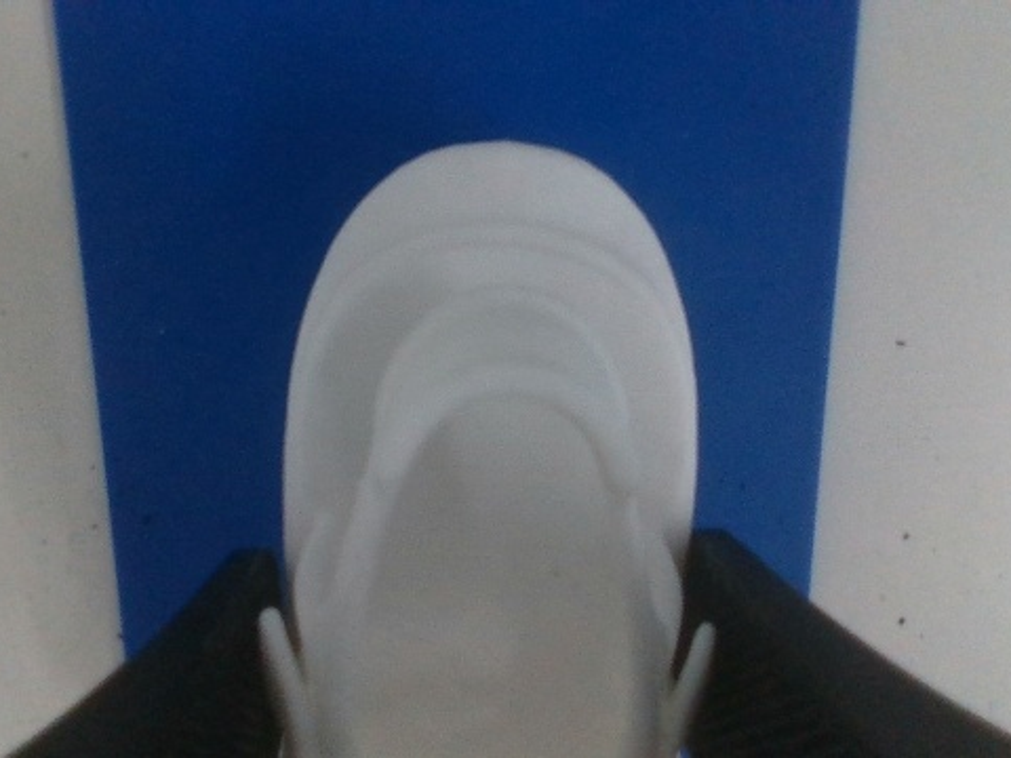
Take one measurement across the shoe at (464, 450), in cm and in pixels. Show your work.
Actual size ~ 5.7 cm
Endpoints: (285, 450), (694, 450)
Size in pixels = 694 - 285 = 409 px
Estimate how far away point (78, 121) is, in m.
0.137
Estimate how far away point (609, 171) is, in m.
0.137
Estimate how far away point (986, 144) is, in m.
0.137
